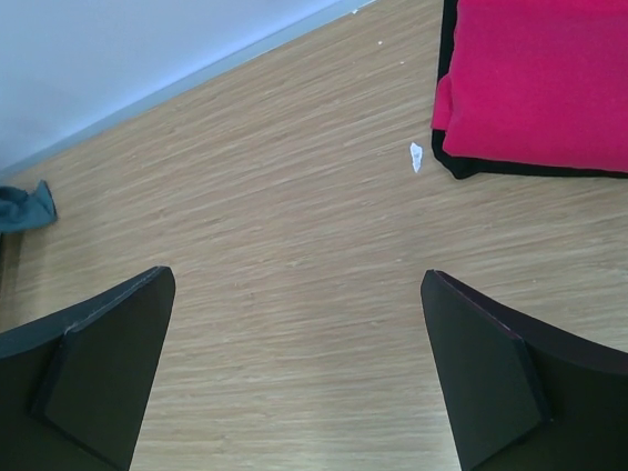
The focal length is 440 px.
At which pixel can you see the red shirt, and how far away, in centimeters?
[556, 62], 28.0 centimeters

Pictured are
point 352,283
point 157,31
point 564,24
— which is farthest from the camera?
point 157,31

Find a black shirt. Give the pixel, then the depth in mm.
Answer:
[500,169], 348 mm

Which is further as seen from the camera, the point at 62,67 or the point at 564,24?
the point at 62,67

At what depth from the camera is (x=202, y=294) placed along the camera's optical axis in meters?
0.462

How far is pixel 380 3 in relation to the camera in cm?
44.7

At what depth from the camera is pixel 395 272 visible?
0.371 metres

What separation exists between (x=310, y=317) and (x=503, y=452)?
310 millimetres

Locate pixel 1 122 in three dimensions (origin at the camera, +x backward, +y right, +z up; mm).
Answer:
(-632, -470, 169)

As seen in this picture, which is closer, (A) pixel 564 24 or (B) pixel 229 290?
(A) pixel 564 24

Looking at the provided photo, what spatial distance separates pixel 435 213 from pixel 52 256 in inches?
20.95

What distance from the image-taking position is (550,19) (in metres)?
0.299

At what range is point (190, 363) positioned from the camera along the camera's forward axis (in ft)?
1.467

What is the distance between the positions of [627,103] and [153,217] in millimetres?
470

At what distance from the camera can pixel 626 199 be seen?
0.307 m

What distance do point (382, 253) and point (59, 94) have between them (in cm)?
50.6

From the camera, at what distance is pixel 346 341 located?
0.376 meters

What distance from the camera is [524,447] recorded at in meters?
0.084

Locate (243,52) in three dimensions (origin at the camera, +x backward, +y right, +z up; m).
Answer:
(-0.523, -0.086, 0.223)
